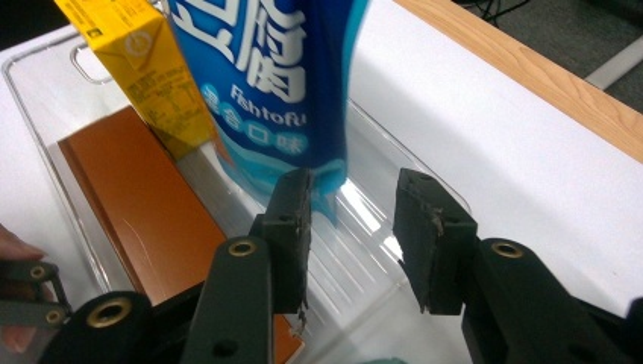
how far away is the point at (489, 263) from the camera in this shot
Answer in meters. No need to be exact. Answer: 0.07 m or so.
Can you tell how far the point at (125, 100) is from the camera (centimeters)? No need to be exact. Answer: About 30 cm from the camera.
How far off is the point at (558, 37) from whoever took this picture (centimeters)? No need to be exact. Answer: 127 cm, roughly.
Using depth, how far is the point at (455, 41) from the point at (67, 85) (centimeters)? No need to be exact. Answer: Roughly 39 cm in a straight line.
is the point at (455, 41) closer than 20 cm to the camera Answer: No.
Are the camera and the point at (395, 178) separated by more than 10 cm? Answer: Yes.
